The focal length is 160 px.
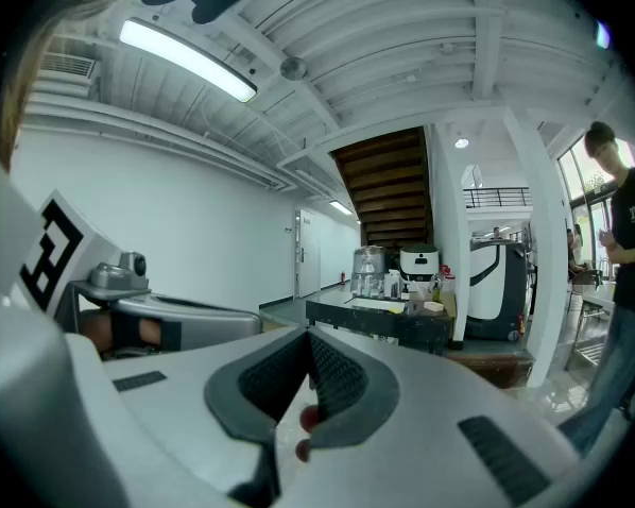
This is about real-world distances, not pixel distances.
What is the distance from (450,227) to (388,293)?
43.09 inches

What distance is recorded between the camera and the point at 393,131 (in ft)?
4.915

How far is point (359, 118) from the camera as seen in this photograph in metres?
1.504

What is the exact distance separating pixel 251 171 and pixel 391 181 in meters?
2.319

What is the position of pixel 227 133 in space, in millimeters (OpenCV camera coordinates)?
(-1230, -1661, 1686)

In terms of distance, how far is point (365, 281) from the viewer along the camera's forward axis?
1487 millimetres

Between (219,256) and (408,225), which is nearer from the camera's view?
(219,256)

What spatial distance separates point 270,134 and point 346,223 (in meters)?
4.131

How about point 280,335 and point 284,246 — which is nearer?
point 280,335

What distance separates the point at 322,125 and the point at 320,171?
107.7 cm

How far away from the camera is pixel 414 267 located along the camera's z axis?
2017mm

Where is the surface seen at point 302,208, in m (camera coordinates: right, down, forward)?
(-0.365, -1.078, 3.701)

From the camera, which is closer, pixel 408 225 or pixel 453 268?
pixel 453 268

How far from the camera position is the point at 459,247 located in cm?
123.7

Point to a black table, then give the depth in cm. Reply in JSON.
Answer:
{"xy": [387, 316], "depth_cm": 93.1}

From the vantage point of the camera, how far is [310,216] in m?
3.942

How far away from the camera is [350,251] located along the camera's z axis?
5841 mm

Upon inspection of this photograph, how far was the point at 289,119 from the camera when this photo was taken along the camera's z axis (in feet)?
5.281
